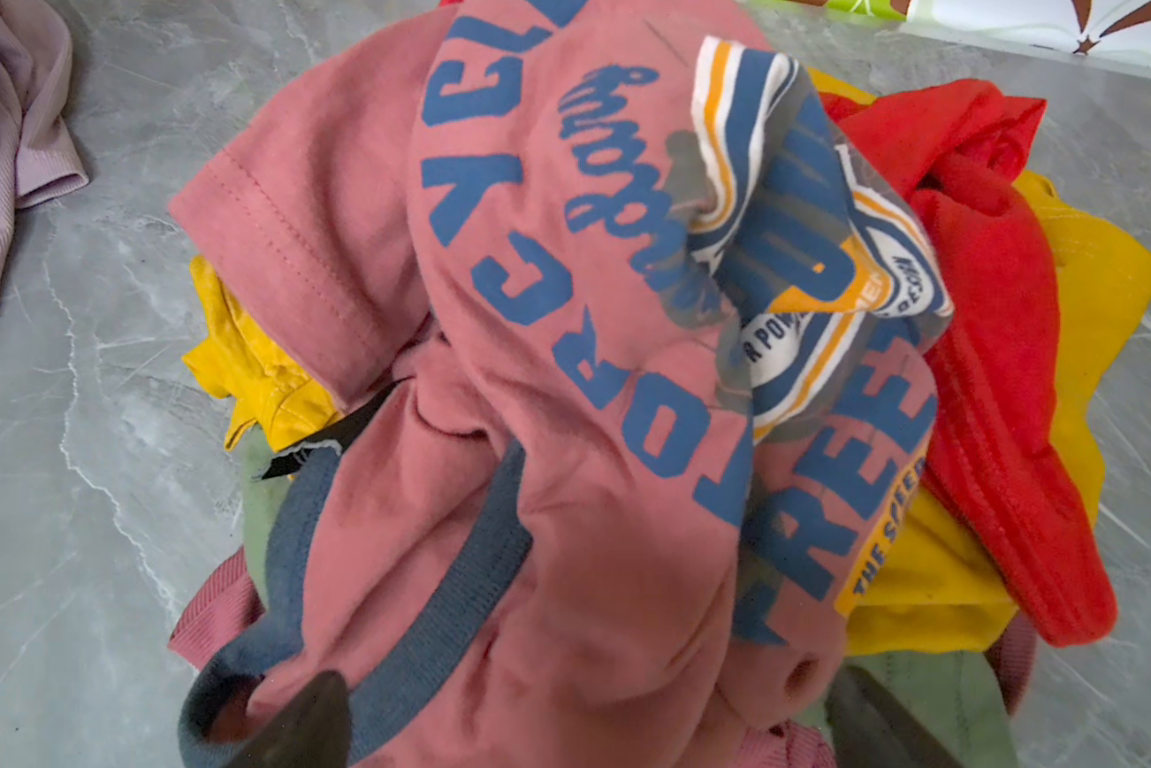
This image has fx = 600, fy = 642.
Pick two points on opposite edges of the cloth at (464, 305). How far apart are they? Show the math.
True size ≈ 19.9 cm
Opposite edges: (317, 68), (737, 746)
Size in the image = sqrt((737 - 317)^2 + (746 - 68)^2) = 798 px
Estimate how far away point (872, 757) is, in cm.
7.6
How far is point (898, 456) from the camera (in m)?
0.15
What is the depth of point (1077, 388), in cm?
26.9
